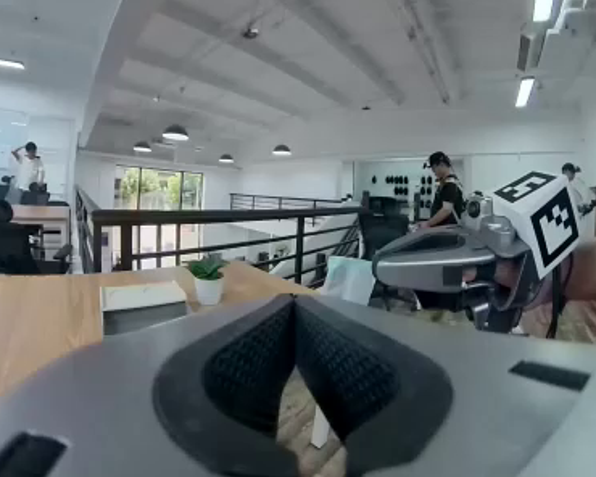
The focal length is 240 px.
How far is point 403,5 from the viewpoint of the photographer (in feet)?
6.002

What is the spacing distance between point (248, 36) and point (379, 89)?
159.58 inches

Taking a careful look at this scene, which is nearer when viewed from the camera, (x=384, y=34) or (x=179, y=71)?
(x=384, y=34)

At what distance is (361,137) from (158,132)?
6.280 m

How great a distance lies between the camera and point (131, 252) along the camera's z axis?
1172mm

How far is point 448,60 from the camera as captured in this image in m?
3.088

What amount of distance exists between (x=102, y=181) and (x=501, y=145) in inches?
413.60

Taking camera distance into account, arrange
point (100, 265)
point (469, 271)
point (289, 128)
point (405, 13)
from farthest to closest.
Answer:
point (289, 128) > point (405, 13) > point (100, 265) > point (469, 271)

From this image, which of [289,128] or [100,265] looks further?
[289,128]

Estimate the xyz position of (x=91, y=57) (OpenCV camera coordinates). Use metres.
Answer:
(-4.123, -3.254, 2.973)

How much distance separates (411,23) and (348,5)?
91.5 centimetres

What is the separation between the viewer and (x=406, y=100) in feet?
17.509

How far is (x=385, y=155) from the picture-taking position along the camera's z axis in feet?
18.998

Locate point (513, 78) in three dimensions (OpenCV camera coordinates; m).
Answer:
(4.344, -2.870, 3.168)

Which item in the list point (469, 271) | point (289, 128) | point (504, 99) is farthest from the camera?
point (289, 128)

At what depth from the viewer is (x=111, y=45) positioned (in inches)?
45.12

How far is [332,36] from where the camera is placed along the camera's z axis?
9.556ft

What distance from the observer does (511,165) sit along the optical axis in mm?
4254

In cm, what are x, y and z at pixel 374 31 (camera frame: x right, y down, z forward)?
(124.3, -315.2, 280.9)

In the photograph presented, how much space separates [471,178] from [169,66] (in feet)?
23.160

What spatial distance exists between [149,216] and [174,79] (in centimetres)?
491.2

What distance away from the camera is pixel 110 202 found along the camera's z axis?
5.965 m

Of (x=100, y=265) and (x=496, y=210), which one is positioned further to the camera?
(x=100, y=265)
